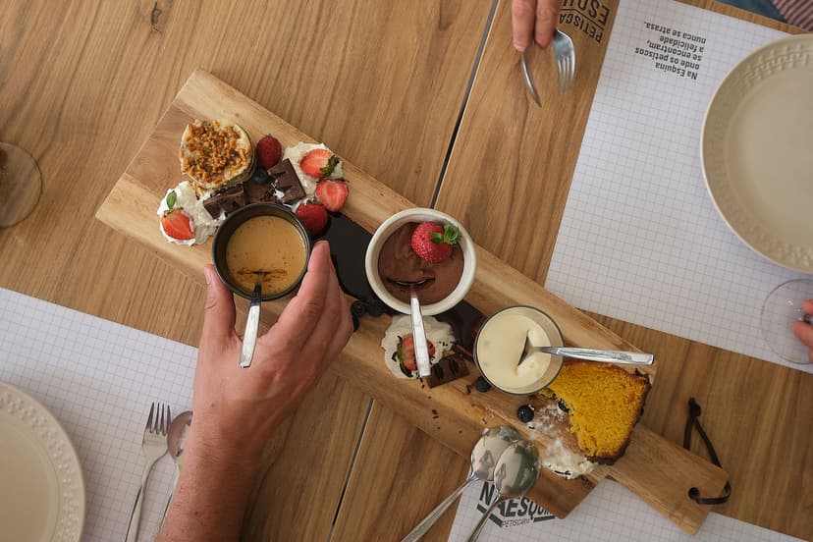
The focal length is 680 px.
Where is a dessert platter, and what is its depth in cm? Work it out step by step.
Location: (381, 300)
Opposite edges: (155, 129), (705, 507)
Size in the image = √((705 − 155)² + (507 − 129)²) = 667 px
True size ≈ 60.0 cm
Depth = focal length × true size ÷ size in the image = 680 × 60.0 ÷ 667 = 61.2 cm
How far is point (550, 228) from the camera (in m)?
0.656
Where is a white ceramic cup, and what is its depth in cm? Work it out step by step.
Location: (390, 231)
Opposite edges: (370, 243), (473, 279)
Size in the image = √((473 − 370)² + (279 − 243)²) = 109 px
True size ≈ 9.1 cm
Depth = focal length × true size ÷ size in the image = 680 × 9.1 ÷ 109 = 56.8 cm
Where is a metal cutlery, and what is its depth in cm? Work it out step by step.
Location: (591, 354)
Opposite edges: (522, 349), (654, 359)
Size in the image = √((654 − 522)² + (359 − 349)²) = 132 px
True size ≈ 10.6 cm
Depth = focal length × true size ÷ size in the image = 680 × 10.6 ÷ 132 = 54.6 cm
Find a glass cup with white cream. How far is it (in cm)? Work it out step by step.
Location: (512, 348)
Opposite edges: (516, 394), (519, 305)
Size in the image = √((519 − 516)² + (394 − 305)²) = 89 px
True size ≈ 7.6 cm
Depth = focal length × true size ÷ size in the image = 680 × 7.6 ÷ 89 = 58.1 cm
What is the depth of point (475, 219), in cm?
65.4
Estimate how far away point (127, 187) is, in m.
0.622
